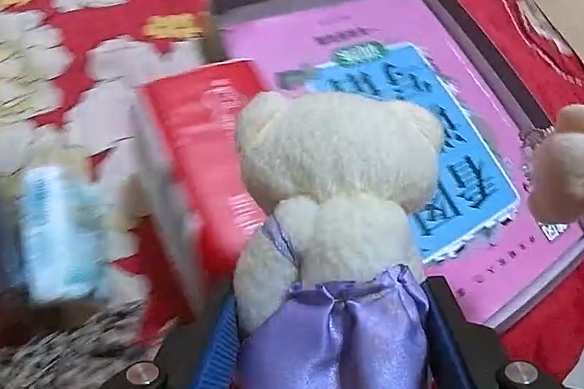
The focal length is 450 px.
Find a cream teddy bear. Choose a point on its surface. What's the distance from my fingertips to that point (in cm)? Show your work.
Where the fingertips would meet: pixel (333, 288), depth ≈ 13.1 cm
Cream teddy bear: pixel (332, 301), depth ≈ 9.5 cm
Forward = object depth - fingertip depth = 9.5 - 13.1 = -3.6 cm
Right of the fingertips ≈ 0.0 cm
Down from the fingertips ≈ -0.6 cm
Distance = √(forward² + right² + down²) = √((-3.6)² + 0.0² + (-0.6)²) = 3.6 cm
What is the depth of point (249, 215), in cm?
19.0
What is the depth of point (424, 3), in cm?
41.2
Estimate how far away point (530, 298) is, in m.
0.281
